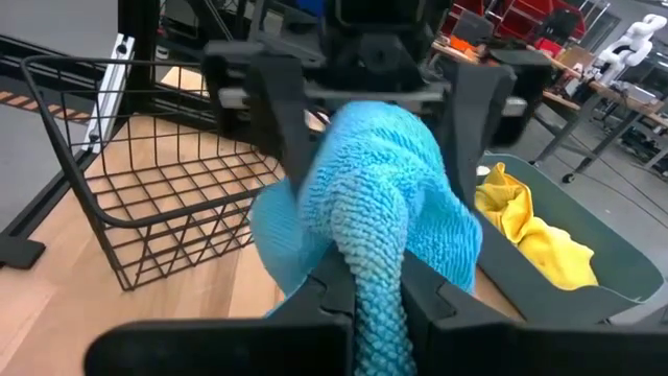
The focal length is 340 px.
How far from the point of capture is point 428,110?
170mm

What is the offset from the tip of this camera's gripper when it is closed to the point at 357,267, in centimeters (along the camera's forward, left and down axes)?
(-3.1, 0.6, -0.1)

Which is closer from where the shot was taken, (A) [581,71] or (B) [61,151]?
(B) [61,151]

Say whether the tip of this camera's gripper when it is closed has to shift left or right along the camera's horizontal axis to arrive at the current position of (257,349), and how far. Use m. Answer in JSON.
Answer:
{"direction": "left", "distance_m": 0.019}

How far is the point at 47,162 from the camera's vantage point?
0.361 metres

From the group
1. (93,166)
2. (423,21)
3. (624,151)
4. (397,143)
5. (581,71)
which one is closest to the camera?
(397,143)

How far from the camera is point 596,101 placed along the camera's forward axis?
2894 mm

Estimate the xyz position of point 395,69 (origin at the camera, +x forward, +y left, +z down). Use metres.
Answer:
(0.176, -0.031, -0.063)

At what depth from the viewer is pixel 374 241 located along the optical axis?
0.080 m

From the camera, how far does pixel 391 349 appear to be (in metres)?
0.068

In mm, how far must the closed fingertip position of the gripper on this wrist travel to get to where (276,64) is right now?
98

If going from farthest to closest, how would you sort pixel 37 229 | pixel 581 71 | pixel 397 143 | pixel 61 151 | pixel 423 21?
pixel 581 71, pixel 37 229, pixel 61 151, pixel 423 21, pixel 397 143

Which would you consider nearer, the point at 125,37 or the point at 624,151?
the point at 125,37

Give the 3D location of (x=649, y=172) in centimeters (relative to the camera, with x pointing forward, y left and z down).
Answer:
(423.3, -396.4, -21.8)

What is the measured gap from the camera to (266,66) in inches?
6.07

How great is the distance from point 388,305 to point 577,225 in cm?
58.3

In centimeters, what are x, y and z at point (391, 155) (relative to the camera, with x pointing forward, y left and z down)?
(10.2, -1.7, -1.0)

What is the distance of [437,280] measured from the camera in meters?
0.074

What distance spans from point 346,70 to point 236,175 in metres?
0.313

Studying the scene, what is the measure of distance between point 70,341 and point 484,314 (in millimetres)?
309

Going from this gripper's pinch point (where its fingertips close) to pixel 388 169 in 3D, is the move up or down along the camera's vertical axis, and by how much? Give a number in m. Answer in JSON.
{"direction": "up", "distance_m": 0.024}

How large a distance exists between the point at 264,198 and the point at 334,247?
0.174 ft

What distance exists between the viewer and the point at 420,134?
0.115m

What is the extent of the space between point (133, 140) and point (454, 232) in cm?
44.7

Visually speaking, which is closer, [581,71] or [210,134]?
[210,134]

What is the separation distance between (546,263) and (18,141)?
661 mm

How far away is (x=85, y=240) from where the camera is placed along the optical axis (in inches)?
12.26
